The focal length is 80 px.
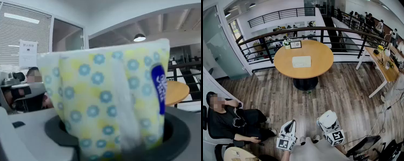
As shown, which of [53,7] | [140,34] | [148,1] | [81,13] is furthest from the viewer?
[140,34]

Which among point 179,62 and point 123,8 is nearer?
point 123,8

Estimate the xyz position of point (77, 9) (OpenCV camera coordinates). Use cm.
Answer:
(-73.7, -197.7, 177.9)

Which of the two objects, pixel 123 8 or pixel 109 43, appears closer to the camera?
pixel 123 8

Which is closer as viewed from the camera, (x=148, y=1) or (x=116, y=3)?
(x=148, y=1)

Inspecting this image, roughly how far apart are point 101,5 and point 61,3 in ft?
3.676

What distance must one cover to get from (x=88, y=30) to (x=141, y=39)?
2.090 meters

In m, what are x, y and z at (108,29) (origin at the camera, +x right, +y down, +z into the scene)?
(0.174, -1.308, 1.843)

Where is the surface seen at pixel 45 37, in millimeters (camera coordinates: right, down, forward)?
(-1121, -772, 1328)

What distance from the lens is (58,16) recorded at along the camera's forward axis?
1.431m

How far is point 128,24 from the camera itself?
151.9 cm

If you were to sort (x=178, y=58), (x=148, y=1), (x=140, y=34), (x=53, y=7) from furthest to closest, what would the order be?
(x=178, y=58), (x=140, y=34), (x=53, y=7), (x=148, y=1)

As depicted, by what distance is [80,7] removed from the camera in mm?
1824

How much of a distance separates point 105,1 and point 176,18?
430.6 centimetres

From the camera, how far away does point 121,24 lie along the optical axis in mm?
1543

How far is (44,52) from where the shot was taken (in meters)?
1.362

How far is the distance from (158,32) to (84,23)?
213.09 inches

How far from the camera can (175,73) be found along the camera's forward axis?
1.115 m

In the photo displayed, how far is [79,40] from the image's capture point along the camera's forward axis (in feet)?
6.764

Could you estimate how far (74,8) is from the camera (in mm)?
1700

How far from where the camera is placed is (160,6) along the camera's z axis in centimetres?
87.1

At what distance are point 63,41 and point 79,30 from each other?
60.5 centimetres

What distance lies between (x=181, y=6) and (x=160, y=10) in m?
0.452
